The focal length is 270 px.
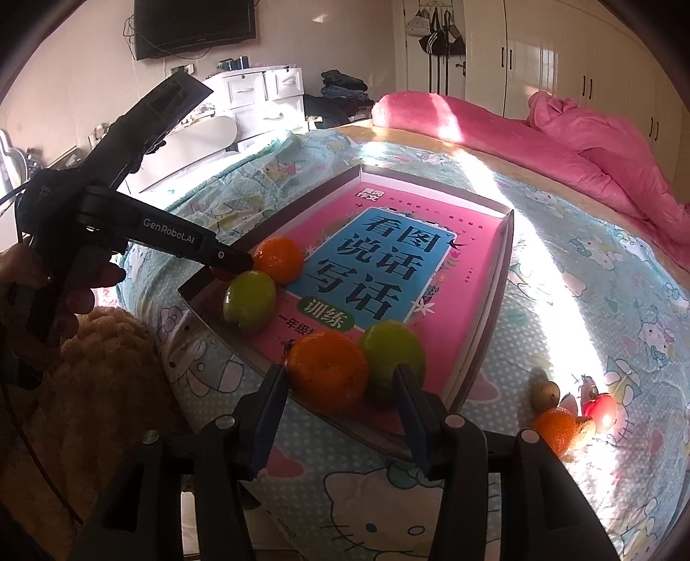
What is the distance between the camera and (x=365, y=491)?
0.127 m

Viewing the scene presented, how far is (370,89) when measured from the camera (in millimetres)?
2173

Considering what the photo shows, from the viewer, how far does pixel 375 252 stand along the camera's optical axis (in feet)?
0.836

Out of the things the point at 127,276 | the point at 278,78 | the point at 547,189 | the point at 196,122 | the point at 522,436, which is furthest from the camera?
the point at 278,78

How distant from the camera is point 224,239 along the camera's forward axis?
0.286 meters

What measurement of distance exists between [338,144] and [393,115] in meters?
0.387

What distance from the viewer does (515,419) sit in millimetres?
143

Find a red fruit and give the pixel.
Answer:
(220, 272)

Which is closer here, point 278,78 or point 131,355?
point 131,355

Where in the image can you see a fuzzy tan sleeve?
[99, 370]

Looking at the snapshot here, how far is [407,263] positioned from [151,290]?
10.85 inches

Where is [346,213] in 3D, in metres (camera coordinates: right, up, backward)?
(0.005, 0.108, -0.309)

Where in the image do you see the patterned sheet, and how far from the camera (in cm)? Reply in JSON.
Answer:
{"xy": [560, 281], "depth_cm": 22.8}

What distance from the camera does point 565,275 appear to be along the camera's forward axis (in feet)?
0.769

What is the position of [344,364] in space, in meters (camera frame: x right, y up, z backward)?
(0.001, -0.028, -0.117)

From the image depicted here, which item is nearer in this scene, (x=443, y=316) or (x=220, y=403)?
(x=220, y=403)

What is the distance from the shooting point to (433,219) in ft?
0.964

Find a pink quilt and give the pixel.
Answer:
[581, 146]

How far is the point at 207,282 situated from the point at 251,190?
23.0cm

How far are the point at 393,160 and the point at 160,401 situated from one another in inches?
20.61

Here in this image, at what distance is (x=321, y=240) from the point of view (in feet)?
0.896
